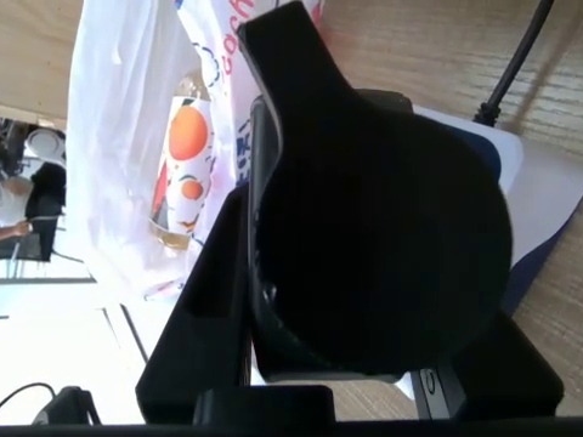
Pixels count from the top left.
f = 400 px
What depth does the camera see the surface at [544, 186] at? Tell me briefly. 5.0 in, roughly.
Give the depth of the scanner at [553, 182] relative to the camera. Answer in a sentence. I'd say 5.1 in.
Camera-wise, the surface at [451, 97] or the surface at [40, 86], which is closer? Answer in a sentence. It looks like the surface at [451, 97] is nearer.
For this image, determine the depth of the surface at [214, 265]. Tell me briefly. 3.6 in or so.
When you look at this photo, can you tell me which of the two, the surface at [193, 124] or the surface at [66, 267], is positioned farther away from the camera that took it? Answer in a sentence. That's the surface at [66, 267].
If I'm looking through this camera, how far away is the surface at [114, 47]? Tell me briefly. Somewhere near 13.9 in.
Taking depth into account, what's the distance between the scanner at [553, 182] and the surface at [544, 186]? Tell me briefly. Somewhere around 0.2 in.
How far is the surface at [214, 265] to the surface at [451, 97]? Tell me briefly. About 6.8 in apart.
